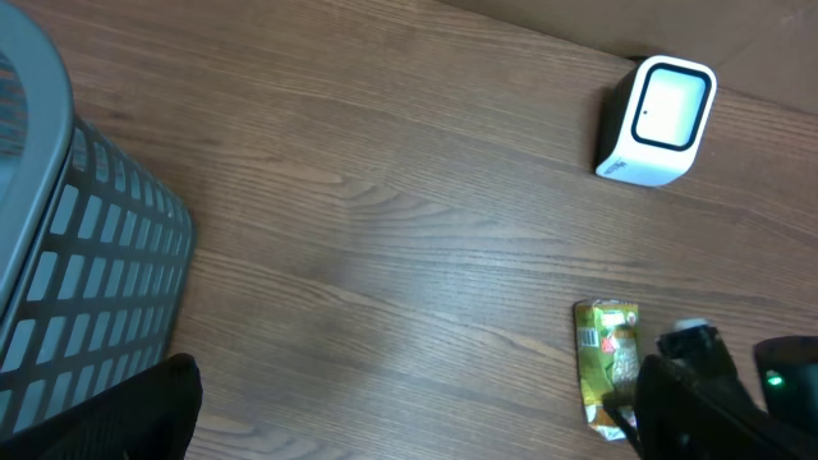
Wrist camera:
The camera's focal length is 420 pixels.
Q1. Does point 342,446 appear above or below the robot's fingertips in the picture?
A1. below

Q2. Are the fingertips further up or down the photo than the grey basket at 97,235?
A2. down

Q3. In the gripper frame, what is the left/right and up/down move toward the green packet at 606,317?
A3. right by 20.9 centimeters and down by 20.6 centimeters

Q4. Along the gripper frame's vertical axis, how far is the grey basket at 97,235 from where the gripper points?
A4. down by 4.2 centimeters

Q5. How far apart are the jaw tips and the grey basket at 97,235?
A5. 25.1 centimeters

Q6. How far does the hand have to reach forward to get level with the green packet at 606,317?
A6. 28.8 centimeters

